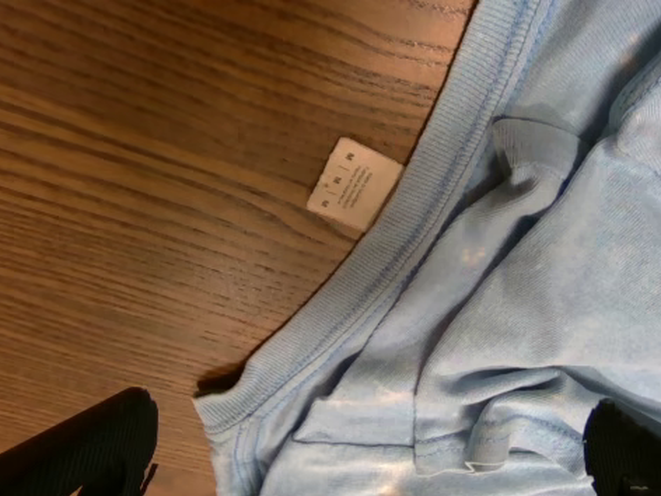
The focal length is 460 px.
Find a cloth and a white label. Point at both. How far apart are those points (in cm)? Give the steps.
Cloth: pixel (583, 266), depth ≈ 14.5 cm
White label: pixel (362, 174), depth ≈ 14.6 cm
Offset in the image plane ≈ 7.7 cm
Depth offset = 14.6 − 14.5 = 0.1 cm
Total distance = √(offset in the image plane² + depth offset²) = √(7.7² + 0.1²) = 7.7 cm
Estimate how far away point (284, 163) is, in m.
0.144
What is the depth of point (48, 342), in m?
0.175
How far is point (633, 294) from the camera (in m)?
0.149
